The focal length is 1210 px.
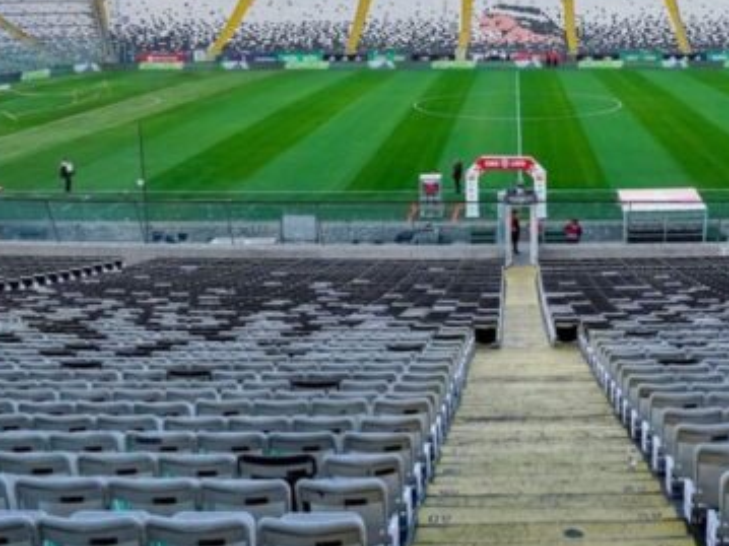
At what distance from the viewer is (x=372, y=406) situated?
32.8 ft

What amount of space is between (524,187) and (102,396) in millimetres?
27814

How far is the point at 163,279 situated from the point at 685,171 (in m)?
21.4

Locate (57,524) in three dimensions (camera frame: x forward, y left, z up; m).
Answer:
(6.07, 1.43, -1.18)

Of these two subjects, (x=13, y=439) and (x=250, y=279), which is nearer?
(x=13, y=439)

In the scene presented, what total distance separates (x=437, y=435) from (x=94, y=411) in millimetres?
2844

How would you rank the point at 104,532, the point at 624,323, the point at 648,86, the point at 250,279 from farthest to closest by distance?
the point at 648,86 > the point at 250,279 > the point at 624,323 > the point at 104,532

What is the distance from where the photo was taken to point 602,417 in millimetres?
12466

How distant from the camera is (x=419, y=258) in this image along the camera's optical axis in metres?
29.8

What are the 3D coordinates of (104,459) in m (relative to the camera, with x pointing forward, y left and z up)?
(7.72, 1.55, -1.12)

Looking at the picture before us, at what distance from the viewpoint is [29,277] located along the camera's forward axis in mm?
27808

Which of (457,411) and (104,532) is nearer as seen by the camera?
(104,532)

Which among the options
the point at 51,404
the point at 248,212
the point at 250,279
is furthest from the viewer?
the point at 248,212

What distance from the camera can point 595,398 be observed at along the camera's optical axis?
13.6 m

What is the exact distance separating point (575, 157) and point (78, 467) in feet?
127

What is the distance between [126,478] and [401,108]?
53717 mm

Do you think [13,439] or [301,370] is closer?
[13,439]

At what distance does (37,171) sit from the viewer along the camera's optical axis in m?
45.3

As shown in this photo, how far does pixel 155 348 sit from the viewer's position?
16137 mm

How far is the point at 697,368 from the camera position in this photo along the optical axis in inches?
482

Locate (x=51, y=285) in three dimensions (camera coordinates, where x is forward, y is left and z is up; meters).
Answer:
(26.83, 6.55, -0.22)

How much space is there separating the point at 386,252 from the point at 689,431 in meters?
22.0

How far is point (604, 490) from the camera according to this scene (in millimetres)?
8978
